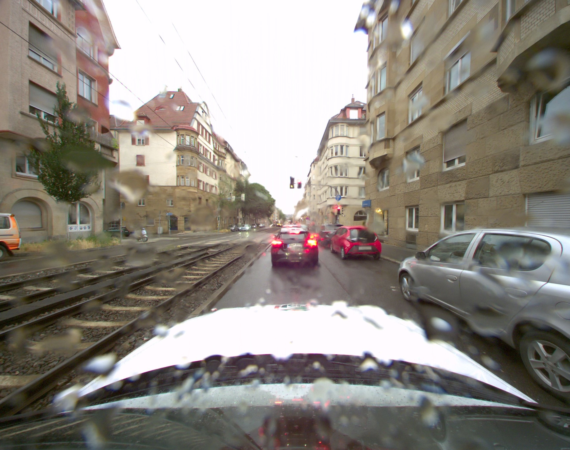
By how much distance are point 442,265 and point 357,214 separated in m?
37.2

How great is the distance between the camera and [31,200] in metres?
13.6

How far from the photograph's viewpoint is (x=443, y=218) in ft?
31.9

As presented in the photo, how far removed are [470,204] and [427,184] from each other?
278 cm

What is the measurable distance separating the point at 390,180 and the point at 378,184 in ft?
7.16

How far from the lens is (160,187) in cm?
3445

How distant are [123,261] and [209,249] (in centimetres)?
513

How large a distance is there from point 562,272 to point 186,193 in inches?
1485

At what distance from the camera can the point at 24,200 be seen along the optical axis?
43.5 ft

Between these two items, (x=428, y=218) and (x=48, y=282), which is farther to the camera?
(x=428, y=218)

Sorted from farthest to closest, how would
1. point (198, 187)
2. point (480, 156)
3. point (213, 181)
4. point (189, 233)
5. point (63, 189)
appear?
1. point (213, 181)
2. point (198, 187)
3. point (189, 233)
4. point (63, 189)
5. point (480, 156)

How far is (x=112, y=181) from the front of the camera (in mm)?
36679

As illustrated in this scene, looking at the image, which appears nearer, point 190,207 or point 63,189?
point 63,189

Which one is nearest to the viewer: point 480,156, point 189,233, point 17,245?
point 480,156

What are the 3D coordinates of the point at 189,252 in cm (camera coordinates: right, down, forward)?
(-528, 150, 1128)

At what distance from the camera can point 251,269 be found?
24.6 feet

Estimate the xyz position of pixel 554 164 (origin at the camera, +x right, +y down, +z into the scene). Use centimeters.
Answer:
(683, -150, 548)

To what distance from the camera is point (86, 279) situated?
5.59 metres

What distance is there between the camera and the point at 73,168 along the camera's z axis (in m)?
12.0

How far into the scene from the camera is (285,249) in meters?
7.69

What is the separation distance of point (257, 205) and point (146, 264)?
1875 inches

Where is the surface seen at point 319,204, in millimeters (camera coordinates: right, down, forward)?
(6934, -4278, 48190)

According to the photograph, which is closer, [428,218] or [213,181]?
[428,218]
